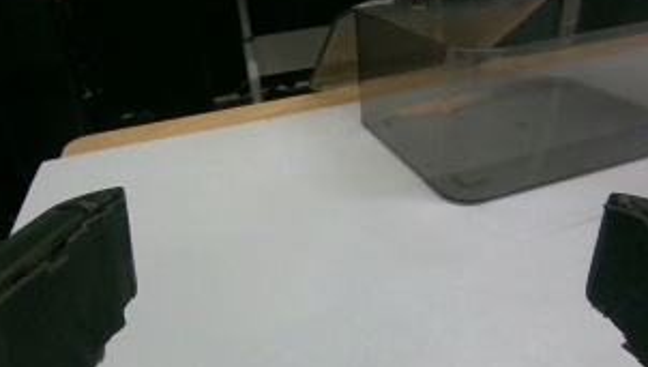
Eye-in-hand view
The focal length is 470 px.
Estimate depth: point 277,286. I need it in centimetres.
Maybe 24.7 centimetres.
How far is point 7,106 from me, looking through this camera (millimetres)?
Roughly 1220 millimetres.
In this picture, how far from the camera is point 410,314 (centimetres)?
Roughly 22.3 centimetres from the viewpoint.
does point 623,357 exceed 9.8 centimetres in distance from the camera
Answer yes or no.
Yes.
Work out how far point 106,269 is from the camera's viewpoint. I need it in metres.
Estimated at 0.077 metres.
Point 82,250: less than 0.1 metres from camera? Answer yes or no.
Yes.
